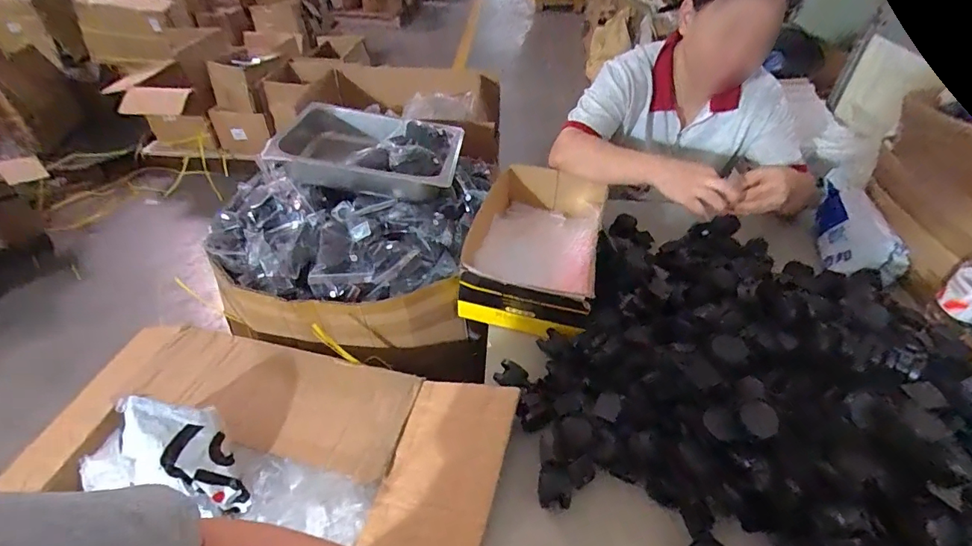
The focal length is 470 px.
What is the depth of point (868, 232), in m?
0.86
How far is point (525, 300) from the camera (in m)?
0.80
